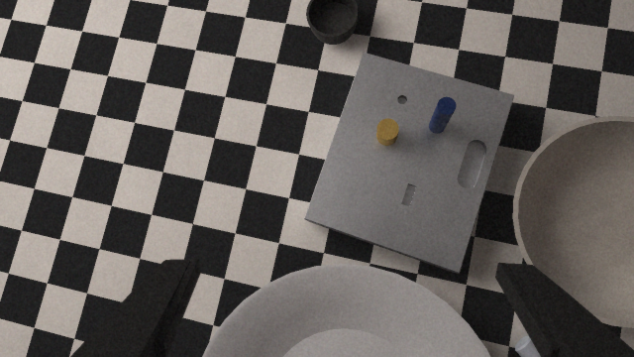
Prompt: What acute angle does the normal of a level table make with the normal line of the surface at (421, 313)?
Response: 32°

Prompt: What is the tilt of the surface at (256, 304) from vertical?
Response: 59°

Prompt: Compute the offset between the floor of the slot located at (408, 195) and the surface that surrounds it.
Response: 0.3 cm

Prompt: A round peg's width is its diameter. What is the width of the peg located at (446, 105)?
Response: 1.0 cm

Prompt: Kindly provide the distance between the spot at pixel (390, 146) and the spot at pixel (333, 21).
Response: 10.4 cm

